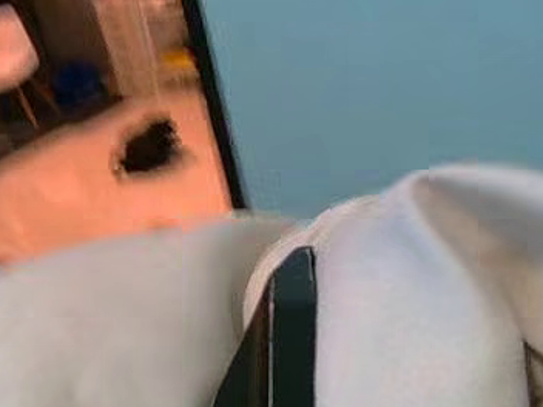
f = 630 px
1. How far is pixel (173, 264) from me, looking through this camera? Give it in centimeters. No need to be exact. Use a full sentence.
Measured from the camera, pixel (173, 264) is 11 centimeters away.
